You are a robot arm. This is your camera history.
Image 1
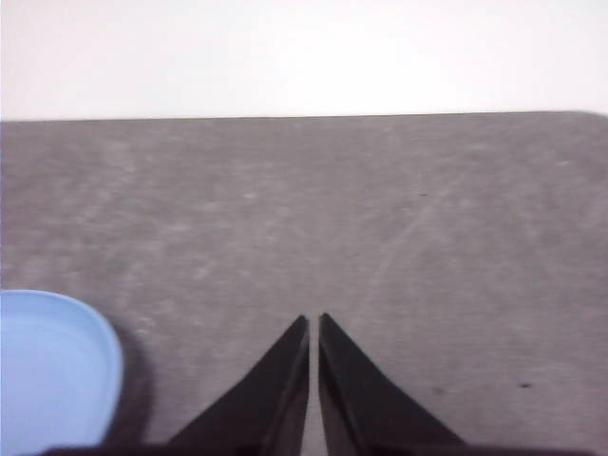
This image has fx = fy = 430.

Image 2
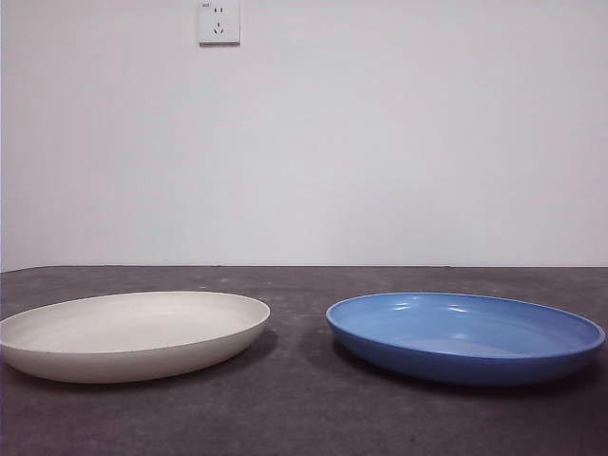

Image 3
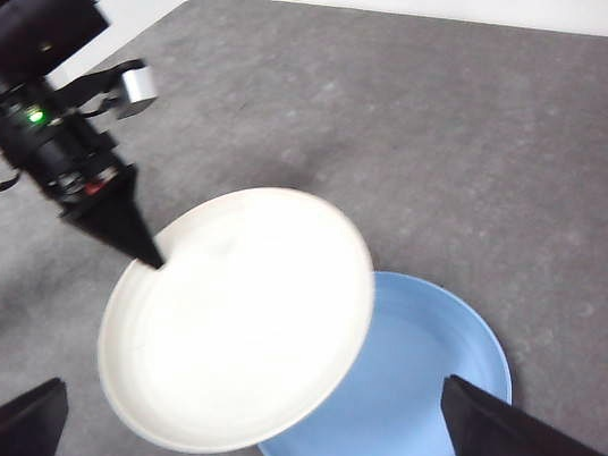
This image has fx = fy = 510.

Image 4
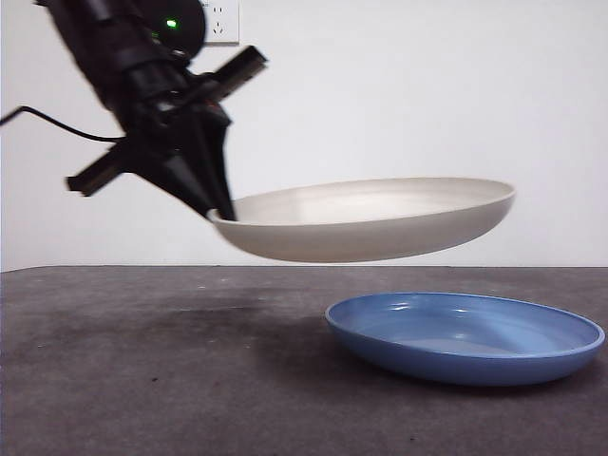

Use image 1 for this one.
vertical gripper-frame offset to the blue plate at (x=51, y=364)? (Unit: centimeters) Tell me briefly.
10.4 centimetres down in the wrist view.
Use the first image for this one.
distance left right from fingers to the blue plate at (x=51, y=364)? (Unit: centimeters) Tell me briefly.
It's 16.1 centimetres left.
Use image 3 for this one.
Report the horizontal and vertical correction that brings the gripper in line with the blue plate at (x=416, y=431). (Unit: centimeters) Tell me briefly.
Just 11.9 centimetres right and 17.5 centimetres down.
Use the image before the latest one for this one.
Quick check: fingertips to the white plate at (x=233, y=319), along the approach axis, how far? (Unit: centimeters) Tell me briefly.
The white plate at (x=233, y=319): 21.4 centimetres.
